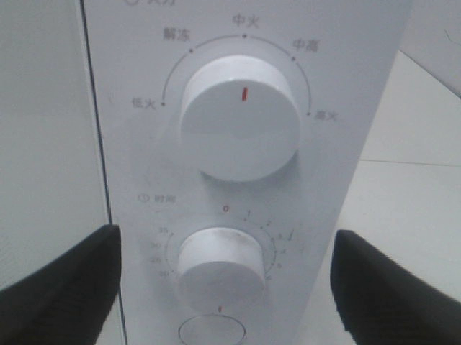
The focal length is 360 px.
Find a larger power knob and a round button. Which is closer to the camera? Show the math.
Larger power knob: pixel (239, 119), depth ~ 10.5 cm
Round button: pixel (213, 331), depth ~ 19.2 cm
Compare the depths: 10.5 < 19.2
Closer: larger power knob
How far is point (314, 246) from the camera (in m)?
0.160
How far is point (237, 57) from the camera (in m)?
0.110
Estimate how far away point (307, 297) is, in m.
0.181
